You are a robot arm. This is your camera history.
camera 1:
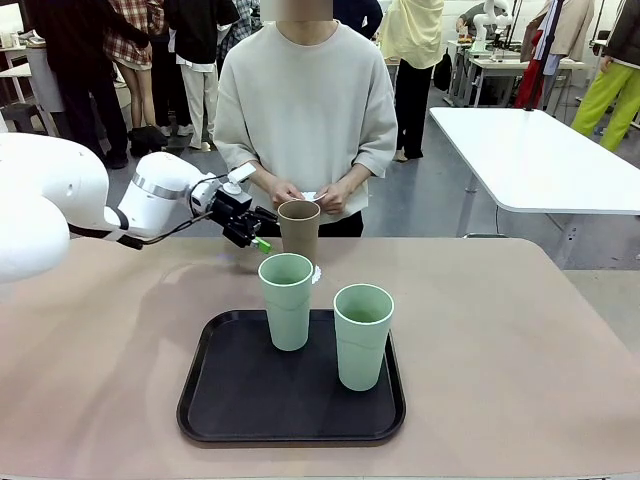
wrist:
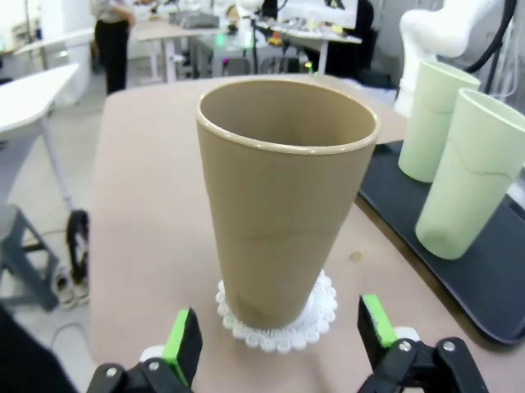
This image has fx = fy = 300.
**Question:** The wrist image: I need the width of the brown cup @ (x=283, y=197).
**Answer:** 6.9cm

